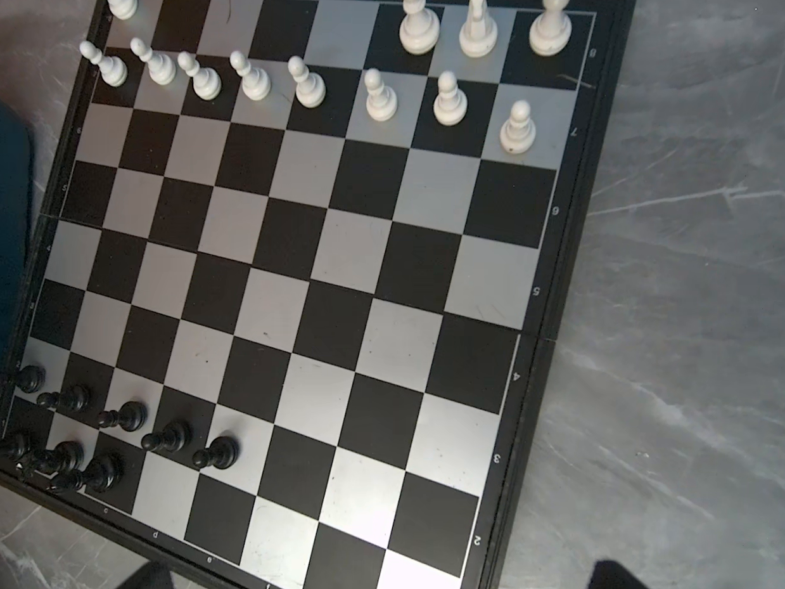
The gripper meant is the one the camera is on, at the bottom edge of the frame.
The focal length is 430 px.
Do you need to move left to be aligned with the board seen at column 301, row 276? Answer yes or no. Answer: yes
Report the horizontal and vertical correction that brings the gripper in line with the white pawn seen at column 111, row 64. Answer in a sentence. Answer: For a straight-on approach to the white pawn seen at column 111, row 64, shift the end effector 15.8 centimetres to the left and 11.0 centimetres up.
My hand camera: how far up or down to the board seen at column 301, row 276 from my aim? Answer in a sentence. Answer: The gripper-frame vertical offset from the gripper line to the board seen at column 301, row 276 comes out to 1.4 centimetres up.
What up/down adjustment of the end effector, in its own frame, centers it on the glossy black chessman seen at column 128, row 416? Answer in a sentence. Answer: The TCP, moving up or down in the gripper's frame to center on the glossy black chessman seen at column 128, row 416, needs to go 5.3 centimetres down.
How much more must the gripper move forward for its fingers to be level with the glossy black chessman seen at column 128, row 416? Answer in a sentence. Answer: The forward offset of the glossy black chessman seen at column 128, row 416 from the gripper's fingertips along the gripper's axis is 13.0 centimetres.
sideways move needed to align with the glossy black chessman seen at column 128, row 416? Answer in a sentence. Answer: I need to move sideways to line up with the glossy black chessman seen at column 128, row 416, and the move is 13.4 centimetres to the left.
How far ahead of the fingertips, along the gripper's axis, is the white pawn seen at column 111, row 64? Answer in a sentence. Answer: Depth-wise, along the approach, the white pawn seen at column 111, row 64 lies in front of the fingers by 24.1 centimetres.
